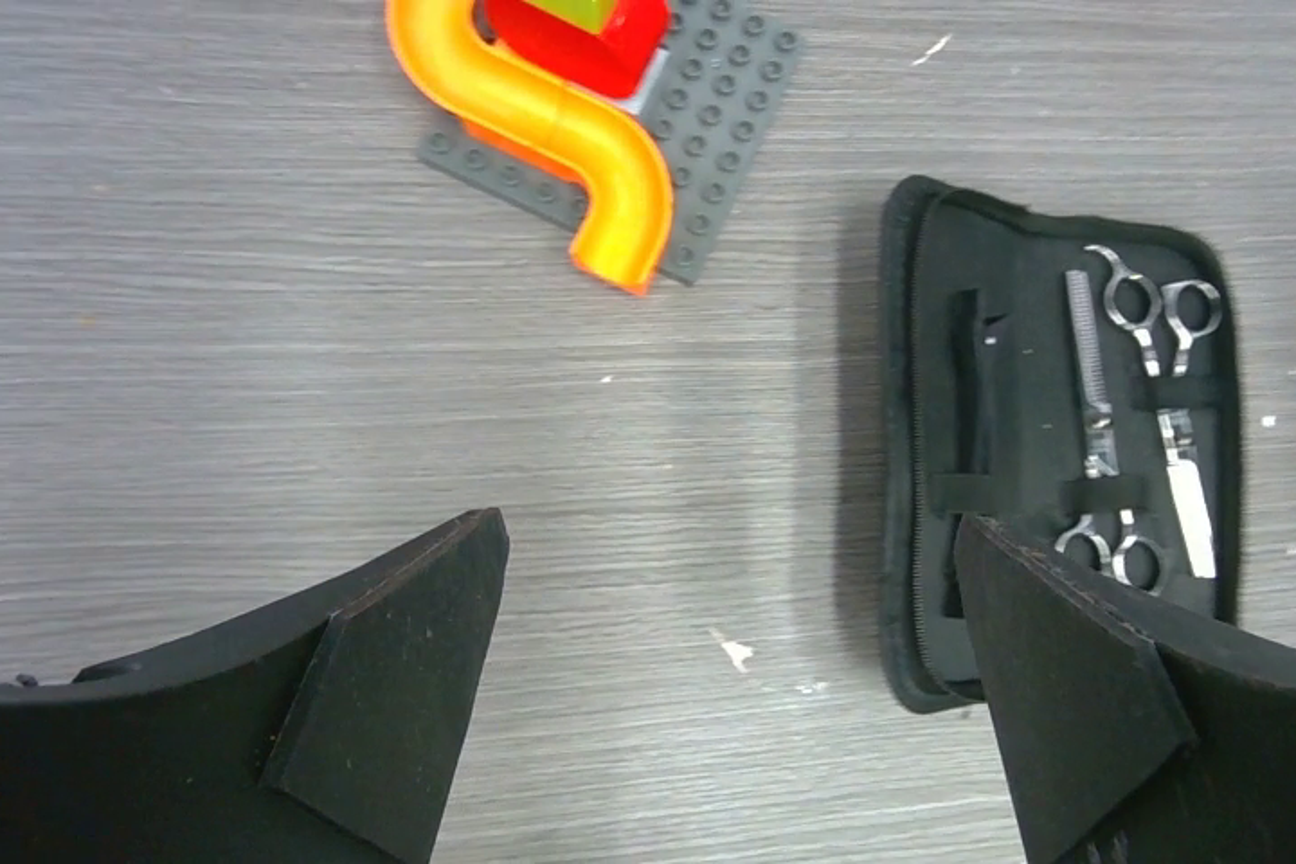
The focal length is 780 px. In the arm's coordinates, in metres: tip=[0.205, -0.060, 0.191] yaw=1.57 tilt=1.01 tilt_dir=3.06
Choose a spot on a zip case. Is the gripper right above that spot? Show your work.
Zip case: pixel (1075, 445)
Spot straight below the gripper: (674, 535)
Gap right in the picture ~ 0.179 m
Gap up in the picture ~ 0.041 m
Picture right, in the arm's axes = (cos(yaw), sin(yaw)) = (cos(1.57), sin(1.57)) = (0.001, 1.000)
Picture up, in the arm's axes = (-sin(yaw), cos(yaw)) = (-1.000, 0.001)
Move = gap right * picture right + gap up * picture up = 0.179 * (0.001, 1.000) + 0.041 * (-1.000, 0.001) = (-0.041, 0.179) m
New position = tip + move = (0.205, -0.060) + (-0.041, 0.179) = (0.164, 0.119) m
Length of the move = sqrt((-0.041)**2 + 0.179**2) = 0.184 m
Lined up (within 0.02 m)? 0.184 >= 0.02, so no
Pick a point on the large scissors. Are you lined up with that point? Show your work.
Large scissors: pixel (1174, 427)
Spot straight below the gripper: (674, 535)
Gap right in the picture ~ 0.227 m
Gap up in the picture ~ 0.049 m
Picture right, in the arm's axes = (cos(yaw), sin(yaw)) = (cos(1.57), sin(1.57)) = (0.001, 1.000)
Picture up, in the arm's axes = (-sin(yaw), cos(yaw)) = (-1.000, 0.001)
Move = gap right * picture right + gap up * picture up = 0.227 * (0.001, 1.000) + 0.049 * (-1.000, 0.001) = (-0.049, 0.227) m
New position = tip + move = (0.205, -0.060) + (-0.049, 0.227) = (0.156, 0.167) m
Length of the move = sqrt((-0.049)**2 + 0.227**2) = 0.232 m
Lined up (within 0.02 m)? 0.232 >= 0.02, so no
